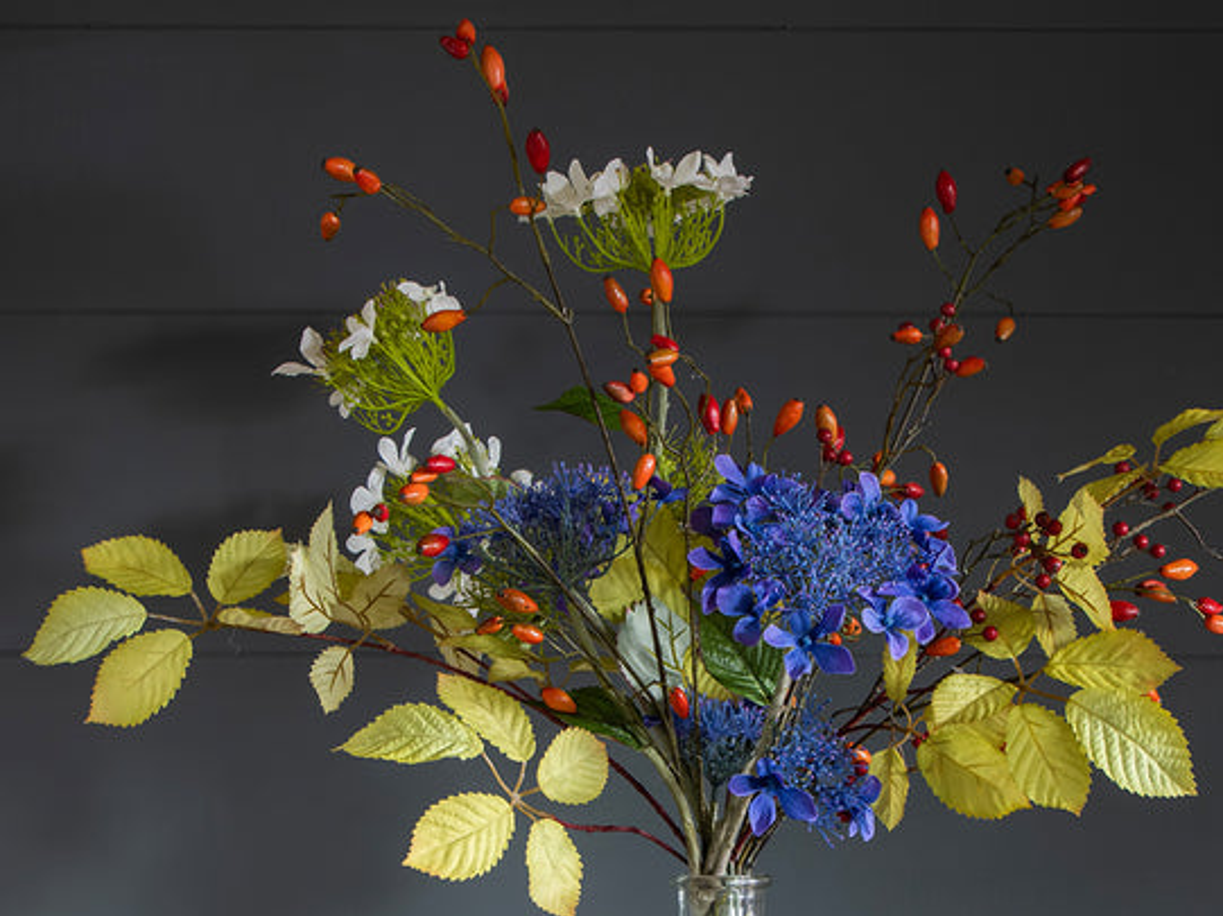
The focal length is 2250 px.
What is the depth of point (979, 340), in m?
1.34
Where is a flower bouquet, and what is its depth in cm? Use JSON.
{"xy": [717, 679], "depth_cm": 108.2}
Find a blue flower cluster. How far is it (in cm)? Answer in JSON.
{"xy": [821, 566], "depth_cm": 100.9}
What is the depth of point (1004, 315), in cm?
133.4
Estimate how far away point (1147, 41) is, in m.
1.35
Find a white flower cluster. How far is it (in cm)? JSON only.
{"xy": [620, 175], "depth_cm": 112.5}
